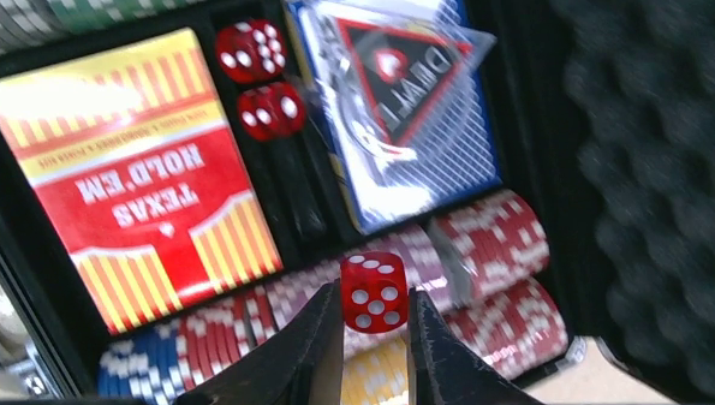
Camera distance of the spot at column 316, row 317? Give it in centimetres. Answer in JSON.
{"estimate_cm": 11.0}
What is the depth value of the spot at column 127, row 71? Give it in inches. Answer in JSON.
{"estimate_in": 6.9}
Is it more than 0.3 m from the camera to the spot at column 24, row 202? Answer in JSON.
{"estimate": false}
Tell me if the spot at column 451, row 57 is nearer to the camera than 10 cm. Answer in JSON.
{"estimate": false}
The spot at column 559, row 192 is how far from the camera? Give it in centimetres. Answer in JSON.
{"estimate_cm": 21.3}
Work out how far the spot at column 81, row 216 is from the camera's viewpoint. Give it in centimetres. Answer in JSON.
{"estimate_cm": 18.1}
